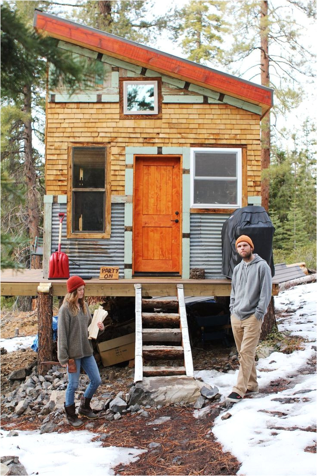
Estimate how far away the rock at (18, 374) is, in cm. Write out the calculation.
Endpoints: (8, 377), (26, 374)
Real size ≈ 33.2 cm
Size in the image = √((26 − 8)² + (377 − 374)²) = 18 px
Focal length ≈ 460 px
Depth = focal length × real size / size in the image = 460 × 33.2 / 18 = 848.4 cm
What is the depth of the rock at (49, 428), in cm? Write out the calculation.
Endpoints: (39, 431), (57, 426)
Real size ≈ 21.7 cm
Size in the image = √((57 − 39)² + (431 − 426)²) = 19 px
Depth = focal length × real size / size in the image = 460 × 21.7 / 19 = 525.4 cm
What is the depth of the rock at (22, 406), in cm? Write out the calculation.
Endpoints: (27, 399), (16, 414)
Real size ≈ 27.0 cm
Size in the image = √((27 − 16)² + (414 − 399)²) = 19 px
Depth = focal length × real size / size in the image = 460 × 27.0 / 19 = 653.7 cm
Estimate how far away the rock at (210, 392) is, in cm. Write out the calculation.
Endpoints: (200, 392), (218, 392)
Real size ≈ 23.4 cm
Size in the image = 218 − 200 = 18 px
Depth = focal length × real size / size in the image = 460 × 23.4 / 18 = 598.0 cm
